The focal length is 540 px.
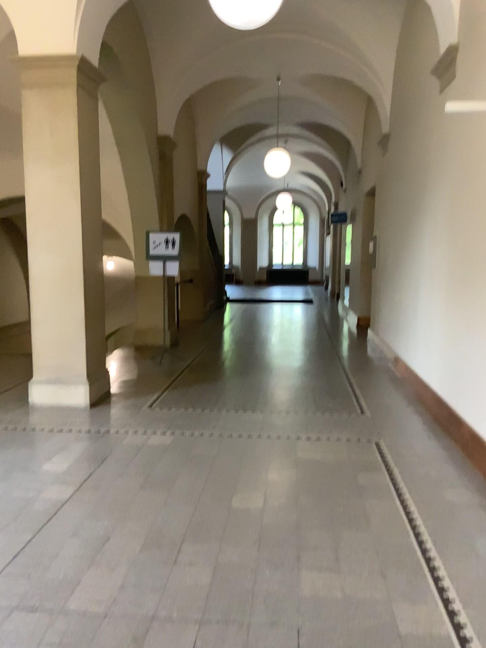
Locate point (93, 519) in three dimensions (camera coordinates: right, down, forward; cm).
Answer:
(-88, 120, 320)

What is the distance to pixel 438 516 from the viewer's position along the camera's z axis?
328cm

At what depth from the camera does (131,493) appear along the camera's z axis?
11.7 feet

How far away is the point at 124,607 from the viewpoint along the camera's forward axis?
7.81 ft

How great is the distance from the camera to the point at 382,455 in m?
4.29

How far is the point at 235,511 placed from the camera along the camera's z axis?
10.9ft

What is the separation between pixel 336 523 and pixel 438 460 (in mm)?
1365

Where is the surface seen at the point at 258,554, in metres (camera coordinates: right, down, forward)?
(0.09, 1.25, 2.83)

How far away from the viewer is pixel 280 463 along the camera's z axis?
4.12 metres

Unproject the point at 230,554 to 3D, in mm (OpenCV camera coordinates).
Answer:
(-61, 1247, 2828)

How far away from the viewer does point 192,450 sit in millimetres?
4375

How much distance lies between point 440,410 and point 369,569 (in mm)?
2252

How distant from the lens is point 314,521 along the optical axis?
320 centimetres

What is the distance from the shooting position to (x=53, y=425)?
491cm

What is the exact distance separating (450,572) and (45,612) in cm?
193
